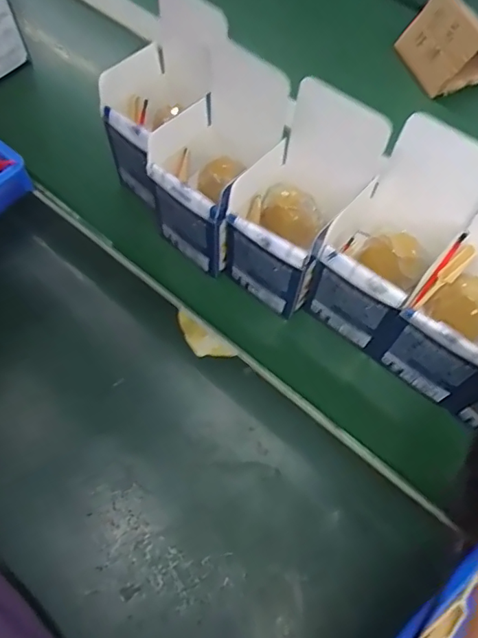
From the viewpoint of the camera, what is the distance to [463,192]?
37.6 centimetres

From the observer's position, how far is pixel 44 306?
0.51 m

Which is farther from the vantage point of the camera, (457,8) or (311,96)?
(457,8)

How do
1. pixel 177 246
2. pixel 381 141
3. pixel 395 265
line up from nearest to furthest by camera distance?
pixel 381 141 < pixel 395 265 < pixel 177 246

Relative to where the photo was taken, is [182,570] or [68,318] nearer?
[182,570]

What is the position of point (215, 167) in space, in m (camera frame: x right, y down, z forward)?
(-0.021, -0.137, 0.449)

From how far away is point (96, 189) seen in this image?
63.8 cm

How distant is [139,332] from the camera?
0.50m

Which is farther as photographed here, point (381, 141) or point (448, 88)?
point (448, 88)

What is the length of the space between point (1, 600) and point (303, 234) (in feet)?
1.15

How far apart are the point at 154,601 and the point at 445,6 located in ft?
2.30

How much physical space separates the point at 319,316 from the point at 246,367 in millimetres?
86

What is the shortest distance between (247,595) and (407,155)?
0.36 m

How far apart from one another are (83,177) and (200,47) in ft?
0.88

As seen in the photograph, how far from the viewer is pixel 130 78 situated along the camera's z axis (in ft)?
1.56

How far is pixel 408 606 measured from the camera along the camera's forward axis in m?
0.38

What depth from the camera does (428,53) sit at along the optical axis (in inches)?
24.64

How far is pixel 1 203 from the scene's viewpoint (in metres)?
0.50

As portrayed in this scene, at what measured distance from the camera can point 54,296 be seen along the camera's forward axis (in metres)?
0.51

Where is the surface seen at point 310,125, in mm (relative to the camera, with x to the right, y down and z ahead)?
(58, -158, 406)

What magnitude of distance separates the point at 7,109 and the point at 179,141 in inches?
11.57

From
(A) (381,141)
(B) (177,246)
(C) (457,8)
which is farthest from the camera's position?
(C) (457,8)

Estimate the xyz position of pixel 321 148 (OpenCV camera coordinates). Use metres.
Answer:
(0.069, -0.142, 0.416)
